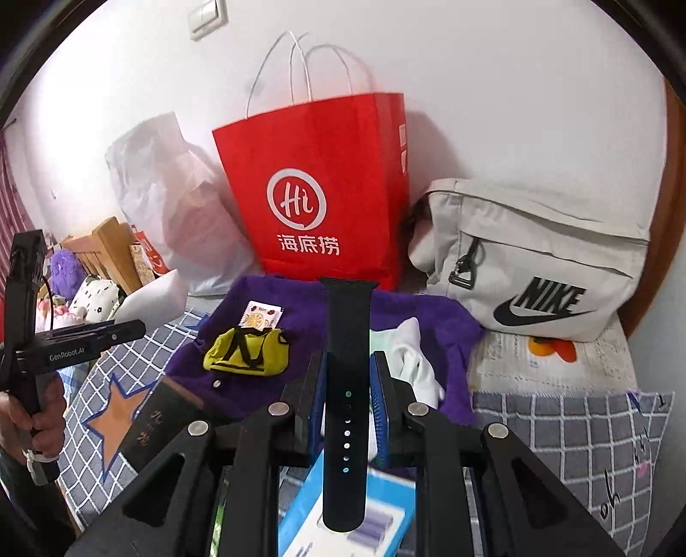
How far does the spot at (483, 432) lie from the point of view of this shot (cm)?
around 6.3 centimeters
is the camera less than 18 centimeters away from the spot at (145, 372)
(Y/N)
N
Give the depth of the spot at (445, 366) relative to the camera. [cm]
around 25.9 centimeters
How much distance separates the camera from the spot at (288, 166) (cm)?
around 27.8 centimeters
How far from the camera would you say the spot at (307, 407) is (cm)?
around 7.7 centimeters
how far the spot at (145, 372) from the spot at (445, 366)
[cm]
around 44.0 centimeters
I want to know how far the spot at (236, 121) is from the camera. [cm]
around 25.7 centimeters
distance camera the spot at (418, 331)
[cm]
around 26.7 centimeters
